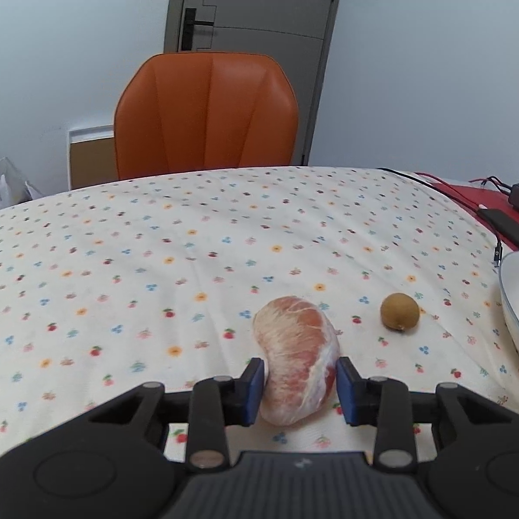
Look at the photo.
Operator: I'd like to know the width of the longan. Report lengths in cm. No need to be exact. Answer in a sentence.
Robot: I'd say 3 cm.
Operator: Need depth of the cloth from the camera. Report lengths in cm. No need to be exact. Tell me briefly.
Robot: Depth: 23 cm.
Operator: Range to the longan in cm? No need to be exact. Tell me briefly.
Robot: Roughly 21 cm.
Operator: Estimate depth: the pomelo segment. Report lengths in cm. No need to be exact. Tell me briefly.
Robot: Roughly 15 cm.
